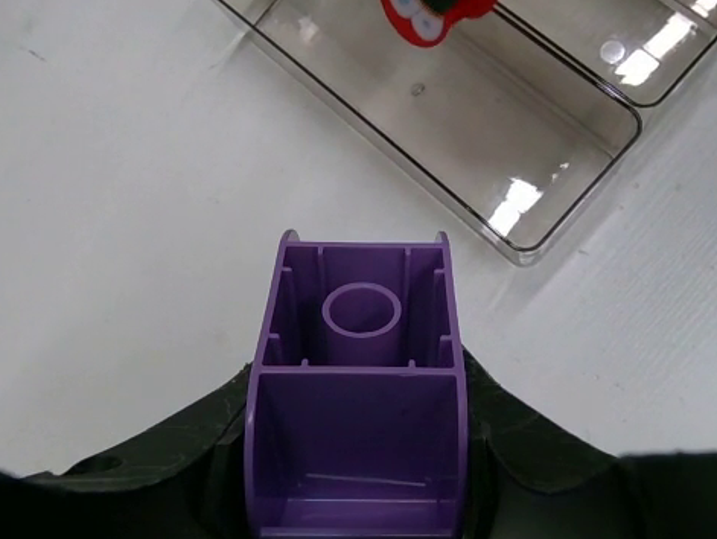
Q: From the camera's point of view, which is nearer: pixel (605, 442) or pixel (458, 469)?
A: Pixel (458, 469)
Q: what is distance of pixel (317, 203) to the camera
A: 344 mm
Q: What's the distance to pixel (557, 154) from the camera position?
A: 311 mm
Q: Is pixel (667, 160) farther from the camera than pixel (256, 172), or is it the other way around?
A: Pixel (256, 172)
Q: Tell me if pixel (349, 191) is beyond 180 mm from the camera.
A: Yes
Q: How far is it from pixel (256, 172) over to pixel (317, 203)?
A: 43 mm
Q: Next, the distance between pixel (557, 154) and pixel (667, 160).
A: 55 mm
